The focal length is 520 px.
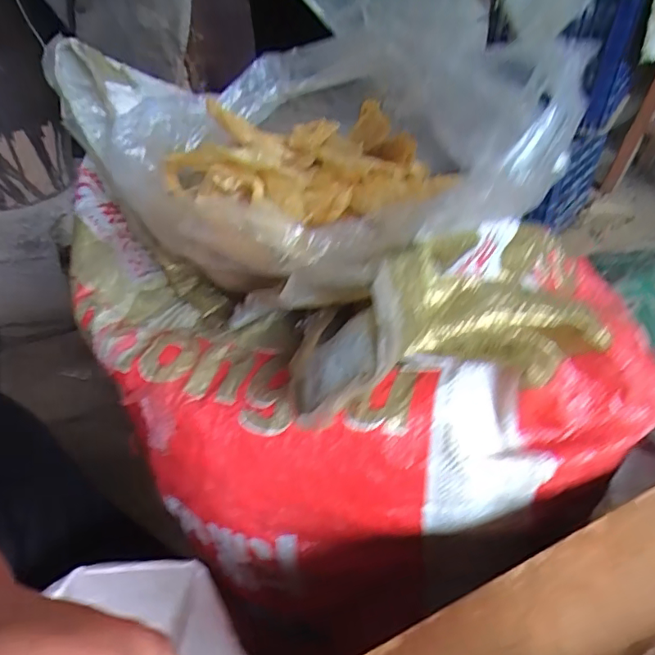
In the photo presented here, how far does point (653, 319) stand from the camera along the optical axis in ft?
2.62

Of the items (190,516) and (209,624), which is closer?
(209,624)

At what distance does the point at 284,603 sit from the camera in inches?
13.75

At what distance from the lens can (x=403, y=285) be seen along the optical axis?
0.656ft

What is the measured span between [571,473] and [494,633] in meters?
0.11

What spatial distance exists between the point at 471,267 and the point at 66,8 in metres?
0.78

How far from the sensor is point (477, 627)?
0.21 meters

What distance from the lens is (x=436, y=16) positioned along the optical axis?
72.0 centimetres

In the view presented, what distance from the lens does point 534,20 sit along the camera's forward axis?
83.7 cm

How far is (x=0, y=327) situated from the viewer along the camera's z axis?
107.7 cm

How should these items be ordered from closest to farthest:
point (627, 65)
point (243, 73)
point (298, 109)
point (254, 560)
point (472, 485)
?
point (472, 485)
point (254, 560)
point (243, 73)
point (298, 109)
point (627, 65)

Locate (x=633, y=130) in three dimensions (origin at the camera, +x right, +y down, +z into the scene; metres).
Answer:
(0.857, -0.552, 1.473)

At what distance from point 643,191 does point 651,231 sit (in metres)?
0.30

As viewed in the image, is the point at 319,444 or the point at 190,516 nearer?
the point at 319,444

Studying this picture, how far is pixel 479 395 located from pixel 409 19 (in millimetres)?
608

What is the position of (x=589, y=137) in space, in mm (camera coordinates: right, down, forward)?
(614, -444, 1233)

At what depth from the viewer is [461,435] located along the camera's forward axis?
25.9cm

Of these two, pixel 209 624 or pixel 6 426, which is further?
pixel 6 426

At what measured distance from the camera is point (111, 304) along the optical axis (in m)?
0.37

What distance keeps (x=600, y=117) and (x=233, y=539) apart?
124.3 cm

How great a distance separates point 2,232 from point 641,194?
5.742 ft

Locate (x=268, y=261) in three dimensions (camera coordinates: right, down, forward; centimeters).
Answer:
(-3.0, -3.4, 26.7)

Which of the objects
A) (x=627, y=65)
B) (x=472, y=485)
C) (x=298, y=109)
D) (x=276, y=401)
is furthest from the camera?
(x=627, y=65)
